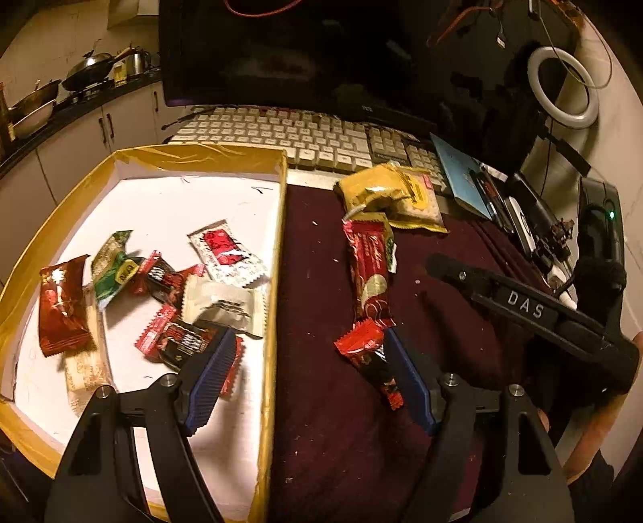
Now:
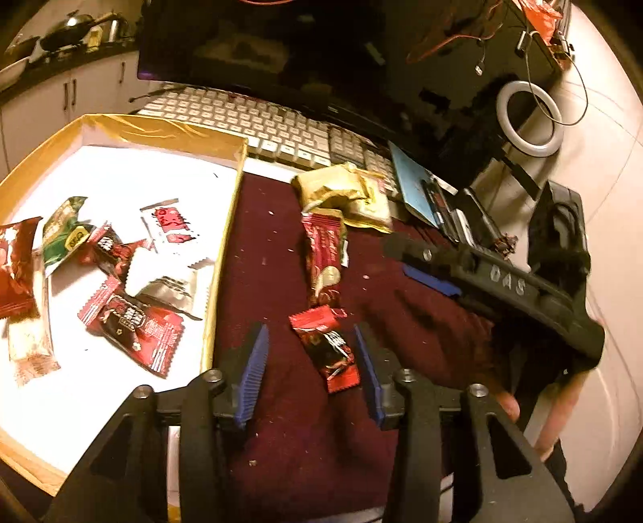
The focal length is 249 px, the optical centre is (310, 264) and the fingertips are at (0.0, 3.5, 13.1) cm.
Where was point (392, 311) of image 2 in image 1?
[451, 314]
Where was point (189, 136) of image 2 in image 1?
[226, 157]
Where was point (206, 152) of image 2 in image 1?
[246, 169]
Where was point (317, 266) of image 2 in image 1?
[362, 275]
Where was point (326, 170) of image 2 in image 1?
[367, 172]
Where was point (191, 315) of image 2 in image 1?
[252, 334]
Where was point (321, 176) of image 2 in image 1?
[362, 179]
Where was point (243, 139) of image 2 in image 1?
[281, 151]
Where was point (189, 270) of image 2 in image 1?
[245, 290]
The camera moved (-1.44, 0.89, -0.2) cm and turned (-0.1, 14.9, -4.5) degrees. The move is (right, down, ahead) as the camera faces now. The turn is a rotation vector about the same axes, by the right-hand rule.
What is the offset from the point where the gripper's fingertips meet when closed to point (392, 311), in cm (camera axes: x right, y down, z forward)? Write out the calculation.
In image 1: (451, 314)
Lens distortion: too large to triangulate
Depth ≈ 21.7 cm
Right of the camera ≈ 7.6 cm
Down from the camera ≈ 4.4 cm
From the fingertips = (right, down, depth) − fingertips = (7.6, 4.4, 21.7) − (0.0, 3.5, 13.1) = (7.6, 0.9, 8.6) cm
If I closed now, would that point be between the fingertips? no
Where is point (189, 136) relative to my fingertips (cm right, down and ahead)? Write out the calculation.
In image 1: (226, 157)
Lens distortion: too large to triangulate
Depth ≈ 22.4 cm
Right of the camera ≈ -13.2 cm
Down from the camera ≈ -14.0 cm
From the fingertips = (right, down, depth) − fingertips = (-13.2, -14.0, 22.4) − (0.0, 3.5, 13.1) = (-13.2, -17.5, 9.3) cm
If I closed now, would that point be between the fingertips? no
